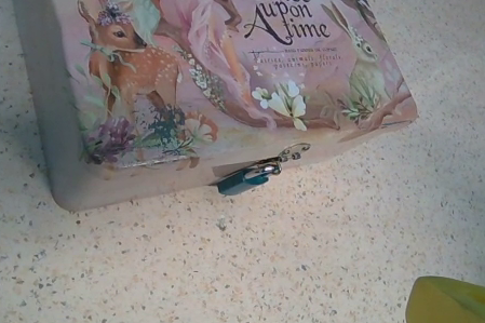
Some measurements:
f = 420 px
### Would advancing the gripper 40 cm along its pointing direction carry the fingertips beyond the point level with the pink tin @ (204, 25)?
Yes.

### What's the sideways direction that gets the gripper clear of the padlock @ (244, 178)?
Left.

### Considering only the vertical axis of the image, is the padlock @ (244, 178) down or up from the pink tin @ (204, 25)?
Down.

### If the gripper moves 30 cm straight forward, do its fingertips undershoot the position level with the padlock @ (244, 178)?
No.

